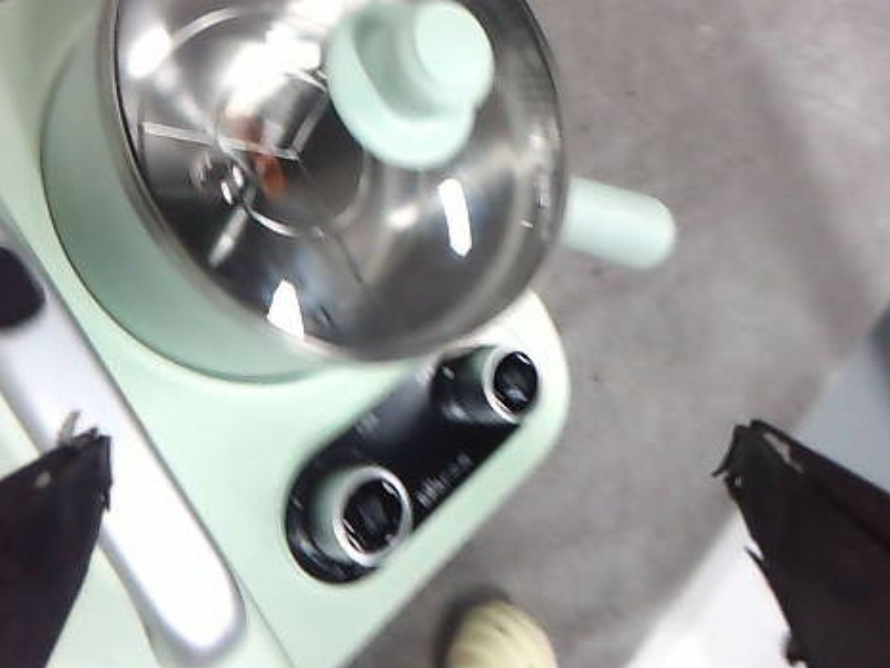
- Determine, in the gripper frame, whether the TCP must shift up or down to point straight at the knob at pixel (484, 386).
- down
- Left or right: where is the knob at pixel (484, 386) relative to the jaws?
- right
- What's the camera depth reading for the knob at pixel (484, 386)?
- 35.3 cm
